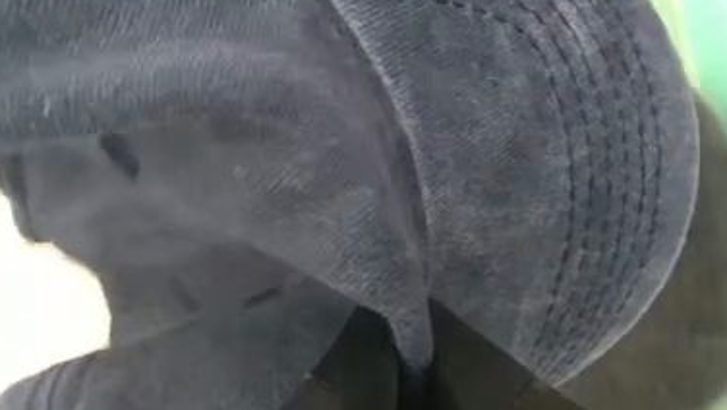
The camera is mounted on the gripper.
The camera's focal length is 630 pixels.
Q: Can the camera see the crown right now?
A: Yes
